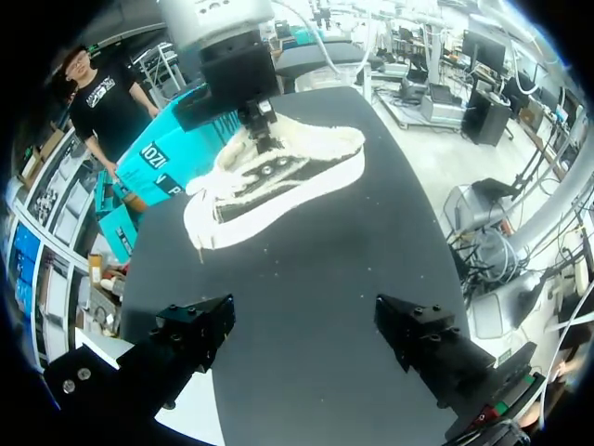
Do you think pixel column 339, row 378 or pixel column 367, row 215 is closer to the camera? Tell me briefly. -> Pixel column 339, row 378, I think.
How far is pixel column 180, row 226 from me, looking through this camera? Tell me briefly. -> Somewhere near 36 centimetres.
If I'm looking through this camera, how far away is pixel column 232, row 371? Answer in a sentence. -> Its depth is about 21 centimetres.
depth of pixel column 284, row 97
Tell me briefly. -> Roughly 59 centimetres.
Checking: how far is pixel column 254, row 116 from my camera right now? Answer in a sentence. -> Pixel column 254, row 116 sits about 17 centimetres away.
